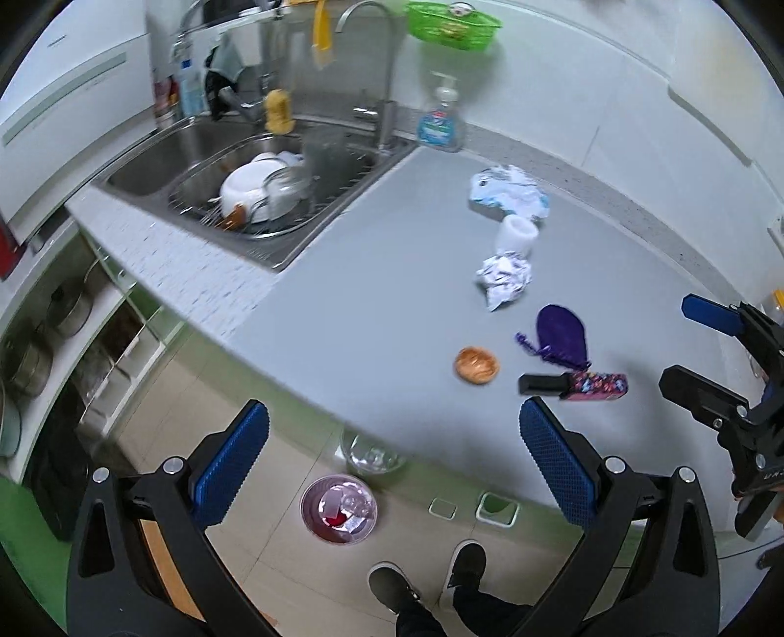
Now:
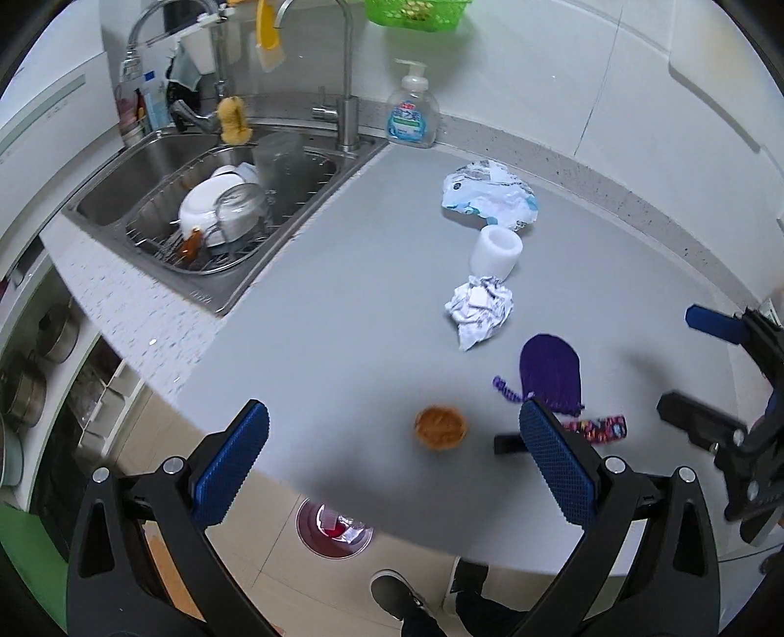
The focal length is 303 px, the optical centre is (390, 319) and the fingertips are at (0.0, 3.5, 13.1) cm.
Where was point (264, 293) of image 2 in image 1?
[318, 256]
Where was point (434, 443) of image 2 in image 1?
[473, 374]
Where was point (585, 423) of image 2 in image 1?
[593, 375]
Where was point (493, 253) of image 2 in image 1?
[515, 235]
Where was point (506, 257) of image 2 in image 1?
[525, 239]
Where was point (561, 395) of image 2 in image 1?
[571, 352]
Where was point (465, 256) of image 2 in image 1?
[488, 240]
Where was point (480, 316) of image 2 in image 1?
[506, 280]
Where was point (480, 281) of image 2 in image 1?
[506, 254]
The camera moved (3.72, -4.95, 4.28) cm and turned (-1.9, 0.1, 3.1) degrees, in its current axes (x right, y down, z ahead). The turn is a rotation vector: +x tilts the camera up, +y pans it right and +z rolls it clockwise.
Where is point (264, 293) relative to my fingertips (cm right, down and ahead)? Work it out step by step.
Same point in image 1: (318, 256)
Lens distortion: too large to triangulate
Estimated depth ≈ 26.7 cm
Right of the camera ≈ -11.8 cm
Down from the camera ≈ -2.4 cm
From the fingertips = (right, down, depth) - fingertips = (-11.8, -2.4, 26.7) - (0.0, 3.5, 13.1) = (-11.8, -5.9, 13.6) cm
Is that point where the fingertips would close? no
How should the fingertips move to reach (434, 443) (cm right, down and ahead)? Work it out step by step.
Same point in image 1: (473, 374)
Lens distortion: small
Corrected for the turn = (473, 374) rotated by (1.9, -0.1, -3.1) degrees = (475, 359)
Shift in y = 359 - 443 = -84 px
Pixels from centre = 359 - 319 = 40 px
Depth = (focal length · move down - pixels from centre · move ahead) / shift = (303 · (-4.95) - 40 · 4.28) / (-84) = (-1499.85 - 171.2) / (-84) = -1671.05 / (-84) = 19.9 cm
Right of the camera ≈ 3.1 cm
Down from the camera ≈ 8.7 cm
From the fingertips = (right, down, depth) - fingertips = (3.1, 8.7, 19.9) - (0.0, 3.5, 13.1) = (3.1, 5.2, 6.8) cm
Is that point where the fingertips would close? no
